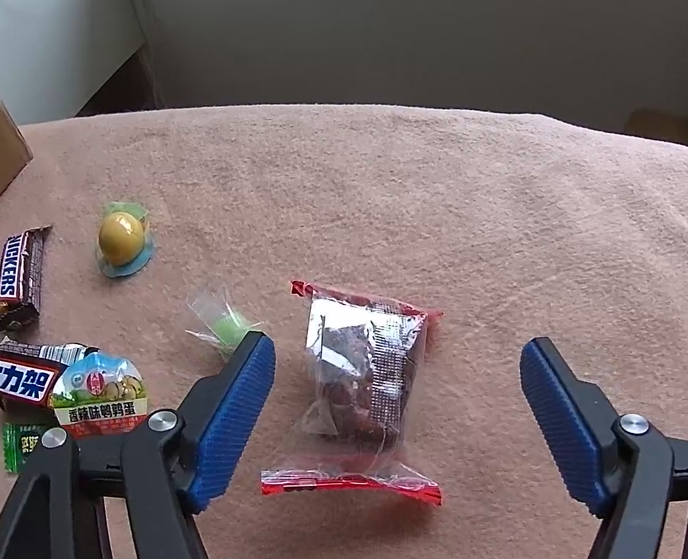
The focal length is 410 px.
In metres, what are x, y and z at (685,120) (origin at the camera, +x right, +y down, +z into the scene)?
(0.651, -0.291, 0.527)

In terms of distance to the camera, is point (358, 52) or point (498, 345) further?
point (358, 52)

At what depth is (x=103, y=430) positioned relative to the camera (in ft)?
0.43

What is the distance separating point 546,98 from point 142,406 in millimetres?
726

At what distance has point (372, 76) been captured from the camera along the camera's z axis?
642 mm

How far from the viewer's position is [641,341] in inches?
5.15

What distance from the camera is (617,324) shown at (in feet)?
0.45

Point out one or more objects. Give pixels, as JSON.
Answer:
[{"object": "clear red-edged packet", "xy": [364, 372]}]

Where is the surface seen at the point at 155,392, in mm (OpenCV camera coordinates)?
(-79, 48, 151)

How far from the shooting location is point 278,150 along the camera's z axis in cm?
21.3

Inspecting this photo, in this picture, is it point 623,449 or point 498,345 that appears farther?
point 498,345

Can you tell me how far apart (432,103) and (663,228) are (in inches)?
23.14

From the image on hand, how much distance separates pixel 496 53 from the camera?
1.798 ft

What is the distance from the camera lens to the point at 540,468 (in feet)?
0.39

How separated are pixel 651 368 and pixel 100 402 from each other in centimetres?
21.6

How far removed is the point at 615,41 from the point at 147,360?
726 millimetres

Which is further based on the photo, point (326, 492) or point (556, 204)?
point (556, 204)

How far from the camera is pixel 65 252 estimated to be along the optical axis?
0.654 ft
